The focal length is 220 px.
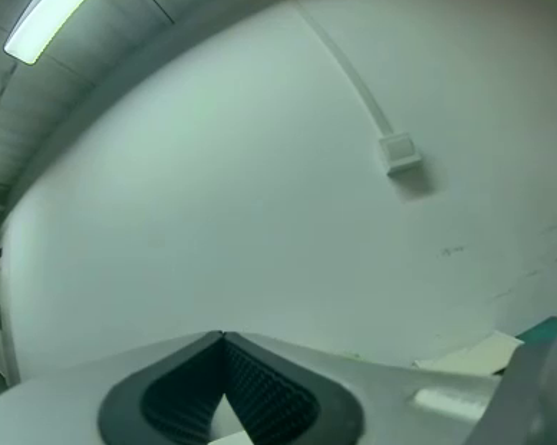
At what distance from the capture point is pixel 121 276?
687 millimetres

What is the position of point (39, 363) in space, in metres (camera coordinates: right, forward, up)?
(-1.617, 0.771, -1.056)

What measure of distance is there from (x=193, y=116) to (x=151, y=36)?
846mm

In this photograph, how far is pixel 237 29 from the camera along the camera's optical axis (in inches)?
29.10

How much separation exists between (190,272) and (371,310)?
51.2cm

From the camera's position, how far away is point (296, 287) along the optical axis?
0.552m

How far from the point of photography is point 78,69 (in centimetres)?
82.9

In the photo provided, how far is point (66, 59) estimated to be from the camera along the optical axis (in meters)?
0.726

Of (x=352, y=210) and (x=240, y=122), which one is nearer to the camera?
(x=352, y=210)

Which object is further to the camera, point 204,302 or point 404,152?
point 204,302

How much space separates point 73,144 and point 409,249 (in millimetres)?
1729

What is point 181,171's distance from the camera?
2.259 feet

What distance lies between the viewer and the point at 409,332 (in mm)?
478

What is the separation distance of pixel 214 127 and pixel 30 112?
165.2 centimetres

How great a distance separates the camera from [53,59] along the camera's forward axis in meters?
0.668

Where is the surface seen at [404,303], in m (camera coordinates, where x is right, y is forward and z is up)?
(0.305, 0.493, -0.187)

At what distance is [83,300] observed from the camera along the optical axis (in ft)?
2.371

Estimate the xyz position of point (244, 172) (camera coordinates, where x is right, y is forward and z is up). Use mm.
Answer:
(-96, 632, 148)

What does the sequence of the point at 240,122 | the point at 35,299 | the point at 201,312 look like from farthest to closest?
the point at 35,299 > the point at 240,122 > the point at 201,312

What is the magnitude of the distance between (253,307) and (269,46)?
88.9 centimetres

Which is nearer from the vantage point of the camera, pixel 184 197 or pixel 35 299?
pixel 184 197

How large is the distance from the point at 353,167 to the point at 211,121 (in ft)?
1.590

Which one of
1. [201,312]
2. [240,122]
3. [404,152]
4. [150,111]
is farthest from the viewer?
[150,111]
